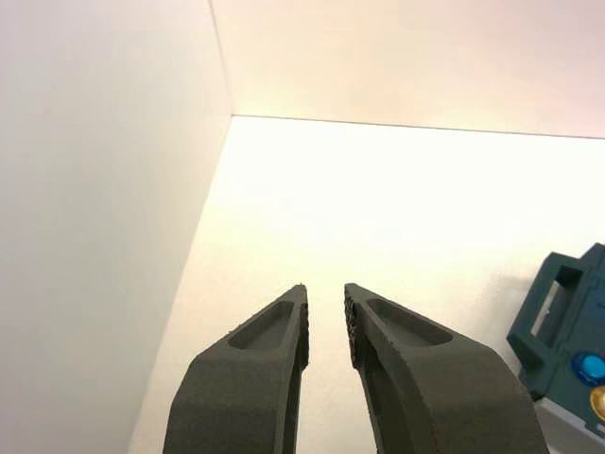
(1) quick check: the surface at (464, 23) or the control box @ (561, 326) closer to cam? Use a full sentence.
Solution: Comparing the surface at (464, 23) with the control box @ (561, 326), the nearer to the camera is the control box @ (561, 326).
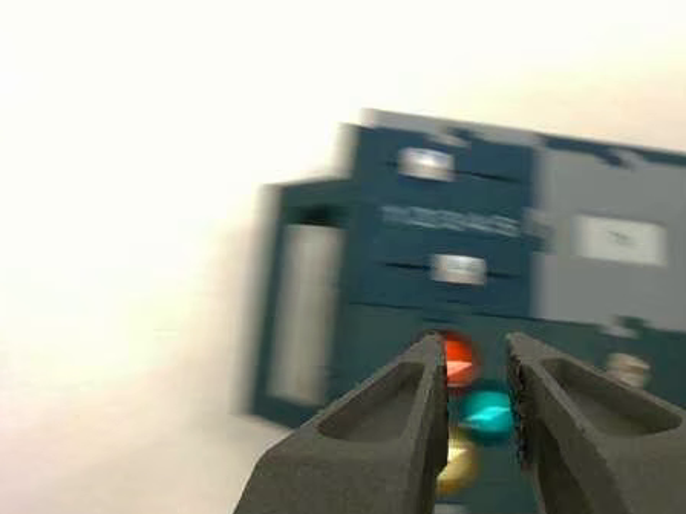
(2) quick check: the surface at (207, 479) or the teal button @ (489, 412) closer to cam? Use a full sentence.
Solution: Comparing the surface at (207, 479) with the teal button @ (489, 412), the nearer to the camera is the teal button @ (489, 412).
